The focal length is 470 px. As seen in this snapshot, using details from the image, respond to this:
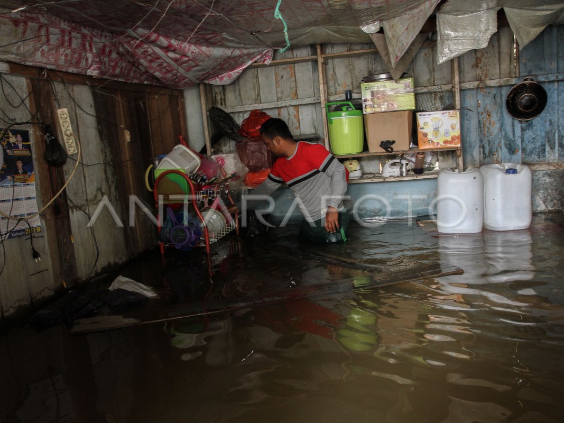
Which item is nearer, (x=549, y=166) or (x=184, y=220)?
(x=184, y=220)

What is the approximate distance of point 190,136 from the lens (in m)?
6.65

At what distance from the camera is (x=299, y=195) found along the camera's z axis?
5.15 m

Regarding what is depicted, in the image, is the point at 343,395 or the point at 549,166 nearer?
the point at 343,395

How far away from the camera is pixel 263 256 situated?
4.80 meters

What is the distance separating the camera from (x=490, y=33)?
4.84m

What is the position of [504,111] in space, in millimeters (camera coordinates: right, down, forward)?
(2848, -1275, 6046)

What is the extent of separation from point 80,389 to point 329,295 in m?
1.73

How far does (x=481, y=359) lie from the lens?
7.42 feet

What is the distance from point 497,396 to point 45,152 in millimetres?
3704

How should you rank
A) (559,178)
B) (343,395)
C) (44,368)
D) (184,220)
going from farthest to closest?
(559,178) → (184,220) → (44,368) → (343,395)

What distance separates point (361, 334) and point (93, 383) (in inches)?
57.1

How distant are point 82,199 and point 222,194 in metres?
1.68

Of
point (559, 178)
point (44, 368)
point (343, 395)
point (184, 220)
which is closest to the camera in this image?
point (343, 395)

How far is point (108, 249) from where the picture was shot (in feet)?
15.4

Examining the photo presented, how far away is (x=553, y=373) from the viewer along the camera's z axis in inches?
82.5

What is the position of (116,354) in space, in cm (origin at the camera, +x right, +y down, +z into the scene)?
(-96, 83, 270)

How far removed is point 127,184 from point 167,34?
1646 mm

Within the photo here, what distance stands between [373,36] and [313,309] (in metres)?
3.36

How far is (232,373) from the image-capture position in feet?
7.67

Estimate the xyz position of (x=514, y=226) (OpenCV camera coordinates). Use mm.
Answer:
(2485, 161, 5061)

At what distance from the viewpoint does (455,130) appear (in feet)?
18.6

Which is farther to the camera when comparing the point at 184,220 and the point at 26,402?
the point at 184,220
